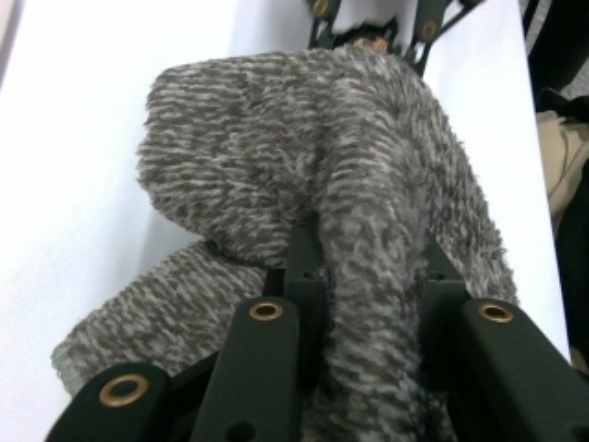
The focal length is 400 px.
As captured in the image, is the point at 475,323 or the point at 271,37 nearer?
the point at 475,323

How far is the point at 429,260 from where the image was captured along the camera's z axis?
8.4 cm

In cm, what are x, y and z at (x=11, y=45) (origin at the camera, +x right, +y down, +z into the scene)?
(-15.1, -9.4, 22.3)

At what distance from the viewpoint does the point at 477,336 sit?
64 millimetres

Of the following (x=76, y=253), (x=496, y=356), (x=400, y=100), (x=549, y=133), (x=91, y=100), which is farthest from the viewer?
(x=549, y=133)

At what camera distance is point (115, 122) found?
0.209 meters

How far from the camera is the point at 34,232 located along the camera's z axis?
0.191 m

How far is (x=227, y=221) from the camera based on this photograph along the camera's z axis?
10.9cm

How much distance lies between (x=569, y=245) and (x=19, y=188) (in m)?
0.333

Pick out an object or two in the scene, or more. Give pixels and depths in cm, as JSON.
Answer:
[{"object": "cloth", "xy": [317, 175], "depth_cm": 9.4}]

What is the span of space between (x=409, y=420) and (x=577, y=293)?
0.823 feet

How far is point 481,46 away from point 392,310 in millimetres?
214

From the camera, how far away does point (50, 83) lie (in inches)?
8.52

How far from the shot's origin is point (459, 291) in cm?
7.7

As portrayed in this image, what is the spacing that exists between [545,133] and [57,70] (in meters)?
0.362

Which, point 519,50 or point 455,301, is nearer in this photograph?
point 455,301

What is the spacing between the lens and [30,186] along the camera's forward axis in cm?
19.8

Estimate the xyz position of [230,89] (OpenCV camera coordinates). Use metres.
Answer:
(-0.017, -0.035, 0.107)
